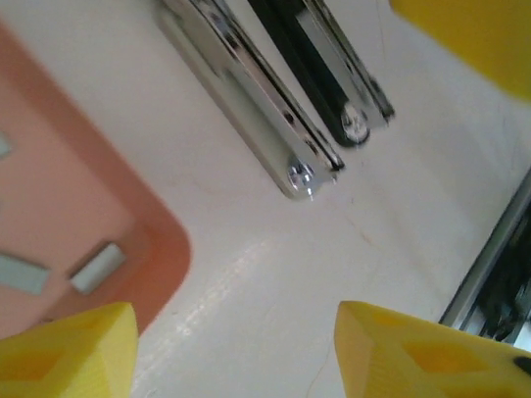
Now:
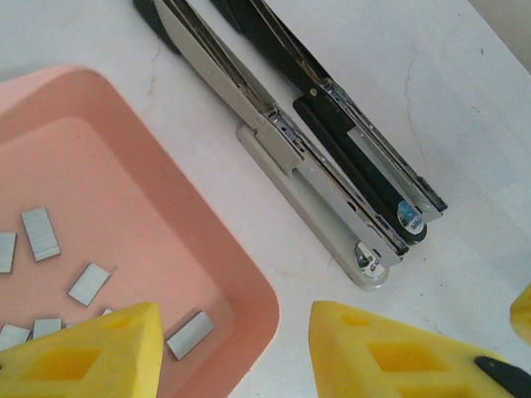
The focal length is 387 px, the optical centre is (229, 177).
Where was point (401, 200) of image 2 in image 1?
[347, 101]
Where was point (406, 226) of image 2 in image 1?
[348, 130]
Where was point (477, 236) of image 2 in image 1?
[421, 135]
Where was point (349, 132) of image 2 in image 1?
[297, 16]
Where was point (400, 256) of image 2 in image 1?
[335, 171]
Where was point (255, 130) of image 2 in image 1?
[178, 16]
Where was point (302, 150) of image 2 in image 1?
[235, 46]
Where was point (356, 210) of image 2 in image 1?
[293, 122]
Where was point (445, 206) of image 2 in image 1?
[392, 111]
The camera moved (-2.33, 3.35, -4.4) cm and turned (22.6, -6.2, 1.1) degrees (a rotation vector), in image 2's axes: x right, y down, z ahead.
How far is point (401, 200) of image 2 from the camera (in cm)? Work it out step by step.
In image 1: (347, 101)
Lens distortion: small
Without the rotation = (347, 101) rotated by (-22.6, 6.2, -1.1) degrees = (395, 253)
Shift in y = 253 - 200 = 53 px
Pixels from centre = 253 - 177 = 76 px
Depth = (focal length * move down - pixels from centre * move ahead) / shift = (387 * 3.35 - 76 * (-4.4)) / 53 = (1296.45 - (-334.4)) / 53 = 1630.85 / 53 = 30.8 cm
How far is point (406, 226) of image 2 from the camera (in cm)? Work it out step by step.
In image 1: (348, 130)
Lens distortion: small
Without the rotation = (348, 130) rotated by (-22.6, 6.2, -1.1) degrees = (401, 284)
Shift in y = 284 - 226 = 58 px
Pixels from centre = 284 - 177 = 107 px
Depth = (focal length * move down - pixels from centre * move ahead) / shift = (387 * 3.35 - 107 * (-4.4)) / 58 = (1296.45 - (-470.8)) / 58 = 1767.25 / 58 = 30.5 cm
